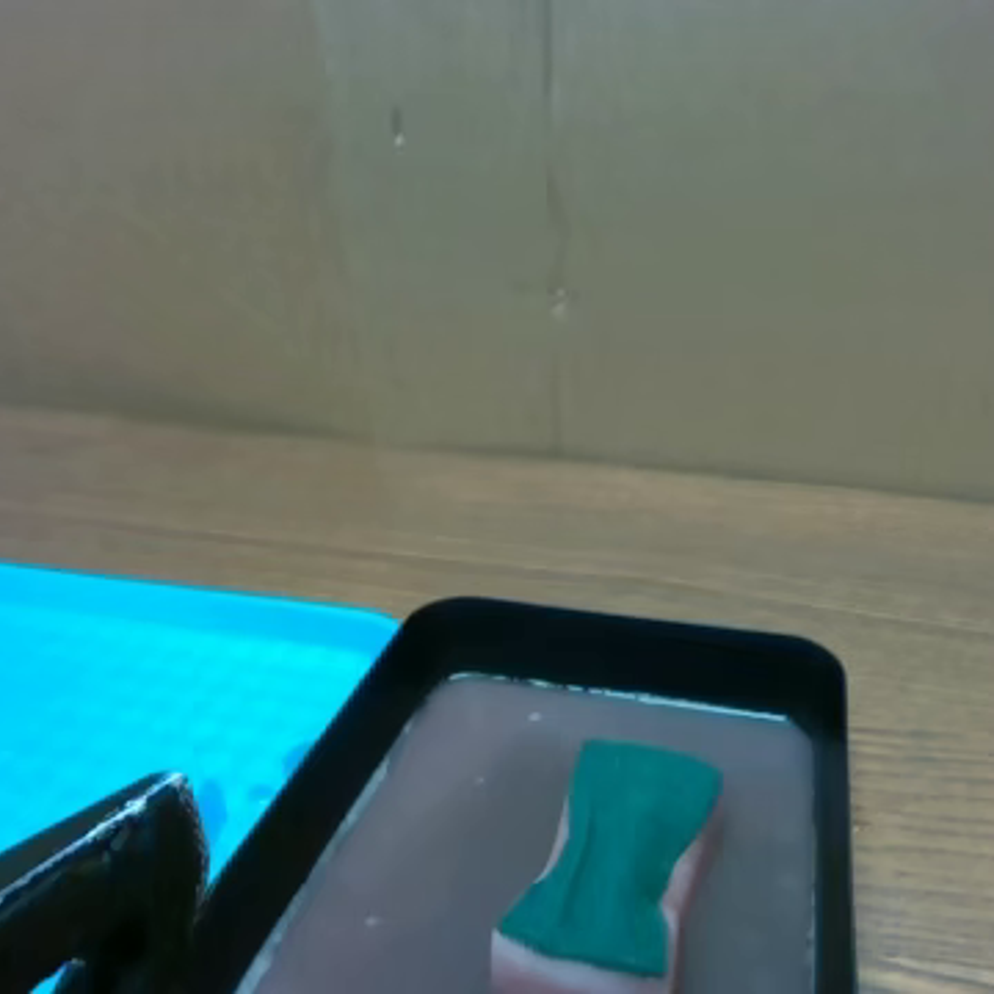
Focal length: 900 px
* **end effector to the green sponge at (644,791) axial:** 170 millimetres
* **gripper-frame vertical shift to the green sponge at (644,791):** down: 153 millimetres
